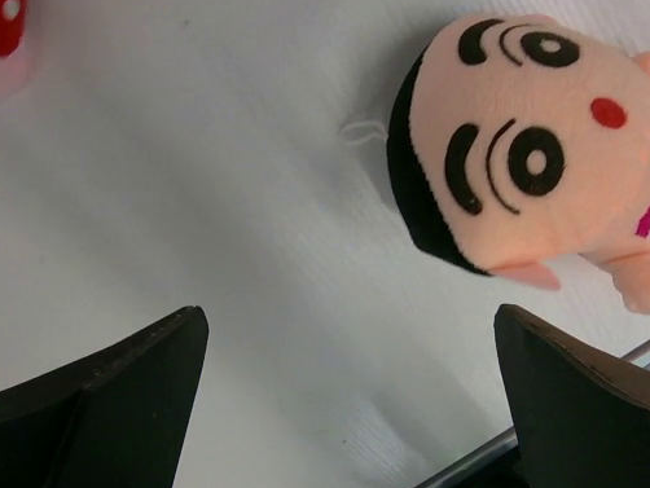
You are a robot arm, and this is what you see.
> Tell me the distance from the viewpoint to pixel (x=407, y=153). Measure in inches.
About 7.9 inches.
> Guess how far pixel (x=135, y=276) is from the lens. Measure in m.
Roughly 0.265 meters from the viewpoint.
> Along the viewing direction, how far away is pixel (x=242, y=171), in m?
Looks like 0.249 meters.
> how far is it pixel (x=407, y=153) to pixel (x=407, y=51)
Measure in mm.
Roughly 64 millimeters.
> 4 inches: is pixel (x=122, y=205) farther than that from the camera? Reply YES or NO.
YES
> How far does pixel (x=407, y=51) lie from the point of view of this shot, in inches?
9.2 inches.
